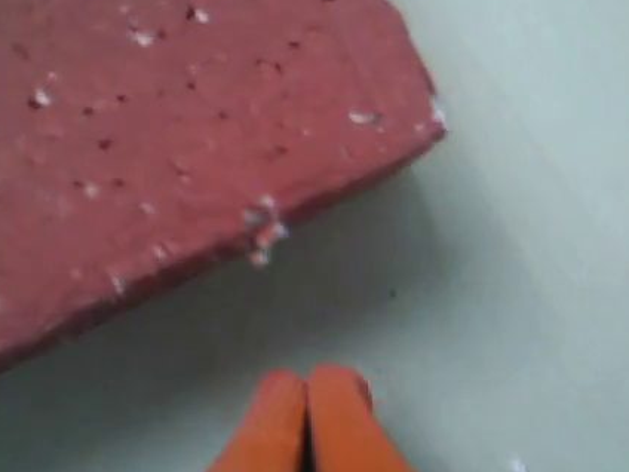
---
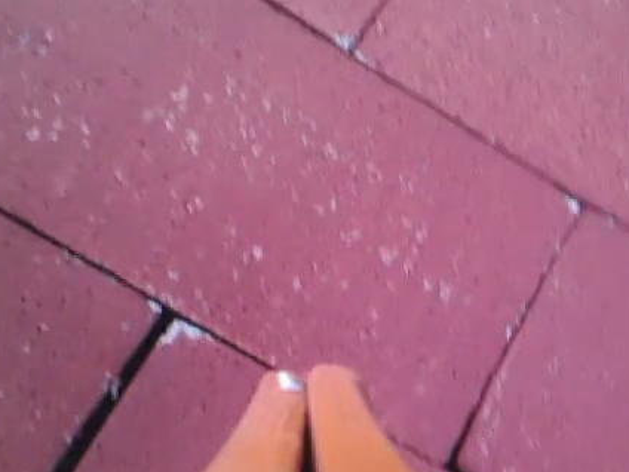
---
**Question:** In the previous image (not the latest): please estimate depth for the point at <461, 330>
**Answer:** 14.9 cm

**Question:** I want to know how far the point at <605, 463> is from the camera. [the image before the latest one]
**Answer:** 14.9 cm

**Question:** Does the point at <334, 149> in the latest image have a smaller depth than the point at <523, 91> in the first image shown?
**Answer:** nope

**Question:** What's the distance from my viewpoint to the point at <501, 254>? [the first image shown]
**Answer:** 14.9 cm

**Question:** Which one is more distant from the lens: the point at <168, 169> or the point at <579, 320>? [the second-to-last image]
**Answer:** the point at <579, 320>

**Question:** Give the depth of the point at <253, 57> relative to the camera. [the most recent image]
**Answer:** 26.9 cm

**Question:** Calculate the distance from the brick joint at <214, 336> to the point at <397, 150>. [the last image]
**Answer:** 9.6 cm

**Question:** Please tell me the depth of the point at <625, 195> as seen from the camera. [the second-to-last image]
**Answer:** 14.9 cm

